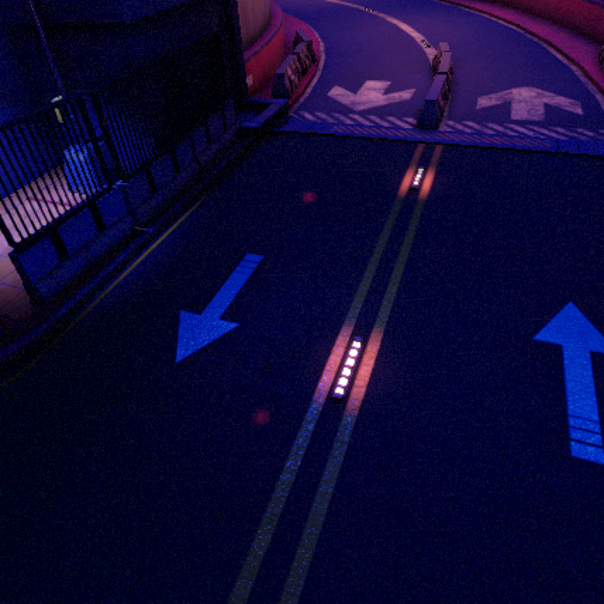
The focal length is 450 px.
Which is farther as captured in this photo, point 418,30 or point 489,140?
point 418,30

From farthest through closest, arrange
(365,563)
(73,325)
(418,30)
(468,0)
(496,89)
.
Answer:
(468,0), (418,30), (496,89), (73,325), (365,563)

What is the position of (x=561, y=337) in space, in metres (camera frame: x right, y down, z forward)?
(3.90, 0.52, 6.95)

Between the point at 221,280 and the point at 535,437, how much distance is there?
5548 mm

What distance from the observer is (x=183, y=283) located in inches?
330

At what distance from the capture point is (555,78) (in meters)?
16.1

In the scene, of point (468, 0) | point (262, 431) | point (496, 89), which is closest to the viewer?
point (262, 431)

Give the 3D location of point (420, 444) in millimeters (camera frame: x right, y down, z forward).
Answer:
(1469, 1771, 5731)

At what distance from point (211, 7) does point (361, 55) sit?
10089 mm

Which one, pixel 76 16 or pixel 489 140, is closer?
pixel 76 16

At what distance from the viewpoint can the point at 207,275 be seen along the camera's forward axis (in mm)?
8531

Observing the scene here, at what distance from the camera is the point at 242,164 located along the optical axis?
12.2 meters

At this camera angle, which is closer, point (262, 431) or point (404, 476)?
point (404, 476)

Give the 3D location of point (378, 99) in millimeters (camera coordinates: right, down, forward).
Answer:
(2609, -7040, 15522)

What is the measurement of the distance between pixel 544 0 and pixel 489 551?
27.1 m

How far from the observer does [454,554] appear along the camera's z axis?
4.79 meters

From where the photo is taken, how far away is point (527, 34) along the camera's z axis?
21.1 meters

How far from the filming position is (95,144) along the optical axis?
26.9 ft

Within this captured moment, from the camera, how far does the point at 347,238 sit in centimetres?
921

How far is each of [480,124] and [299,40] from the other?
34.4 ft

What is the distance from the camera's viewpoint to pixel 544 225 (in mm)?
9191

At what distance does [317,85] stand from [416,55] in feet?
18.1

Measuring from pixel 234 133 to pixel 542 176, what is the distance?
812 cm
